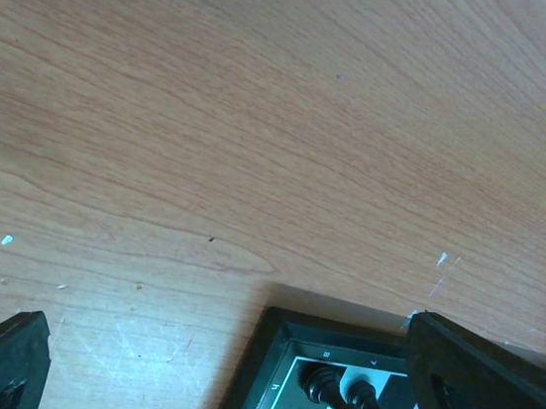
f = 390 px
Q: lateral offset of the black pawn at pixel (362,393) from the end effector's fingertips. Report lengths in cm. right 6.5
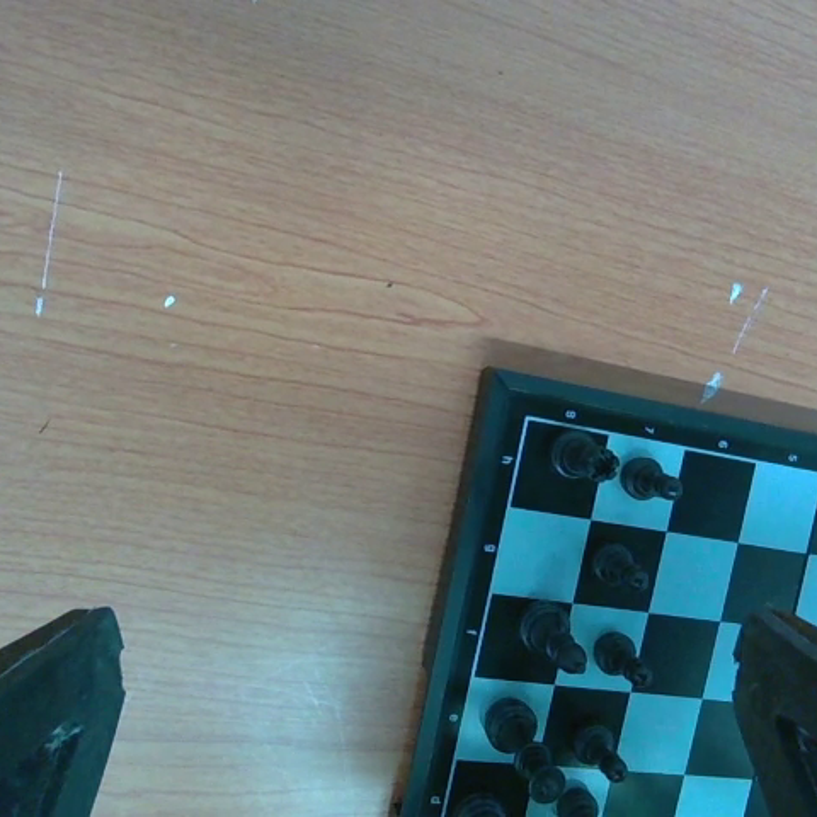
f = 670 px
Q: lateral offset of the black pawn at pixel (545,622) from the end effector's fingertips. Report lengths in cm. right 4.1
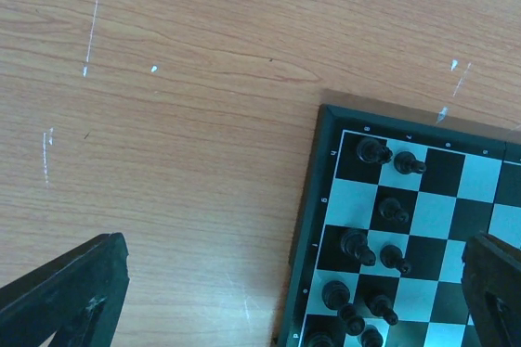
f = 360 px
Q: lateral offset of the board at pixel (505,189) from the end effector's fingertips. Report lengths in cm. right 15.8
